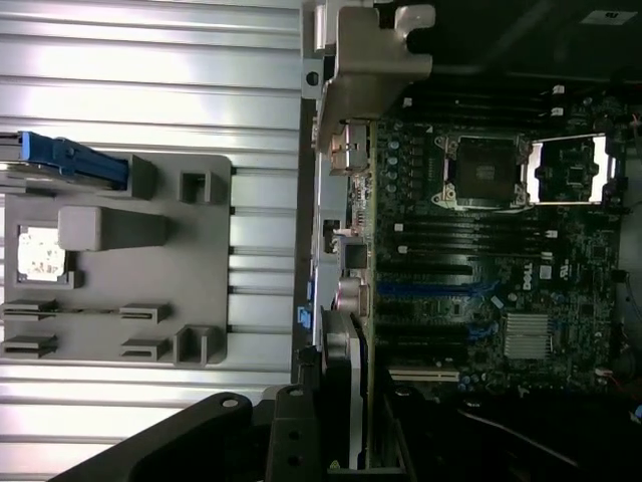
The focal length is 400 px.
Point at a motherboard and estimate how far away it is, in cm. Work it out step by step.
Pixel: (487, 216)
Opposite edges: (485, 391), (488, 114)
Size in pixels = sqrt((488 - 485)^2 + (391 - 114)^2) = 277 px
Real size: about 27.2 cm
Depth = focal length * real size / size in pixels = 400 * 27.2 / 277 = 39.3 cm
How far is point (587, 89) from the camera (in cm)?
37.7
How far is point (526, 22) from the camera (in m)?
0.283
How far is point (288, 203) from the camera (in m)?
0.394
